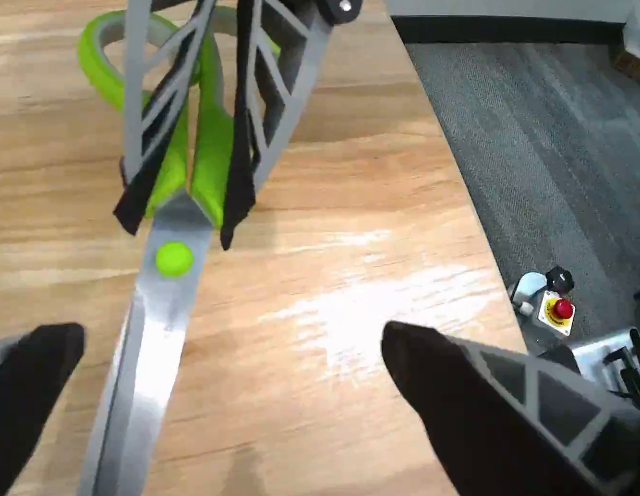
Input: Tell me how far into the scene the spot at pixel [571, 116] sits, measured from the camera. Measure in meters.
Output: 1.535
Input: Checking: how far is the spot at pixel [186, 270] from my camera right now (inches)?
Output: 4.6
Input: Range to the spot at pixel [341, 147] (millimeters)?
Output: 251
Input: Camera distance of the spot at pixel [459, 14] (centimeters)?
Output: 146.1
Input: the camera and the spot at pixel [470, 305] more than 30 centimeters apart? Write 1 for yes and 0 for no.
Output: 0
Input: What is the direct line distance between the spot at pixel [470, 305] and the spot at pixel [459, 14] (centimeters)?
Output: 150.5
